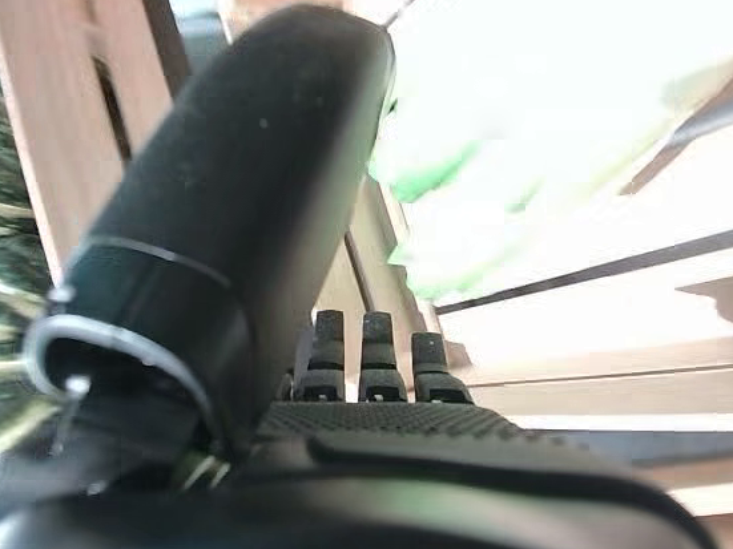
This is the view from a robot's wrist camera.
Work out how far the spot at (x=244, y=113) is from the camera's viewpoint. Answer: 2.5 inches
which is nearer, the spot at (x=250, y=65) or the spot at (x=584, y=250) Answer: the spot at (x=250, y=65)
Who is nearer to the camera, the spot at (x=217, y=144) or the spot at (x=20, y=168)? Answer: the spot at (x=217, y=144)
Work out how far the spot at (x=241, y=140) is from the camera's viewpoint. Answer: 2.4 inches
